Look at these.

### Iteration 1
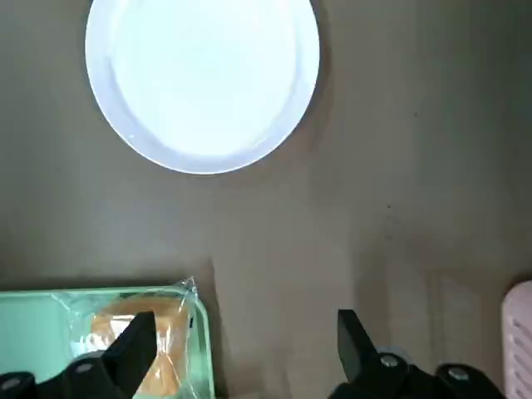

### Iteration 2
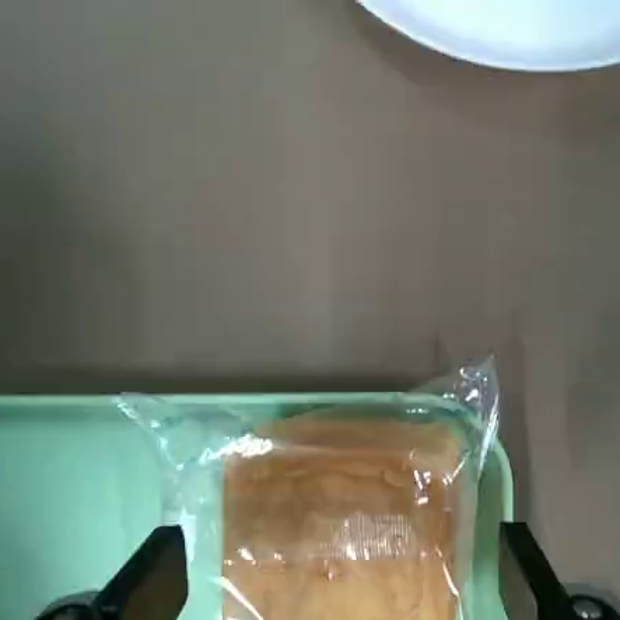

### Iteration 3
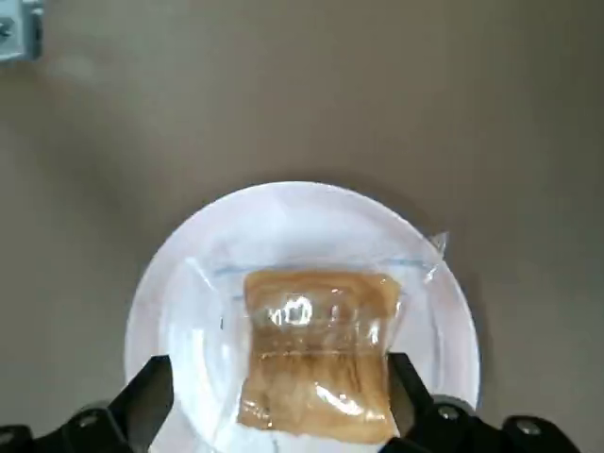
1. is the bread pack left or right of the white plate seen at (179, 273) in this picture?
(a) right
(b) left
a
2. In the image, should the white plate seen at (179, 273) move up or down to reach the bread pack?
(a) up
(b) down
b
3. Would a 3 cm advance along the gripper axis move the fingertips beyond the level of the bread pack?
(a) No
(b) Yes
b
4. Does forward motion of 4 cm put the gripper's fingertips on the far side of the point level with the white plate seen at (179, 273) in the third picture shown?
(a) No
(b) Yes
a
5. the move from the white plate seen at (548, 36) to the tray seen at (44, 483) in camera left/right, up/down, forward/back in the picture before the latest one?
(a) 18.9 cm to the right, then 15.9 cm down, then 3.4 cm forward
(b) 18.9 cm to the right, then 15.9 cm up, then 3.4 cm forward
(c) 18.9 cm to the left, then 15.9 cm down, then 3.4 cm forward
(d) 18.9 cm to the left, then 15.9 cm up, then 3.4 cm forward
c
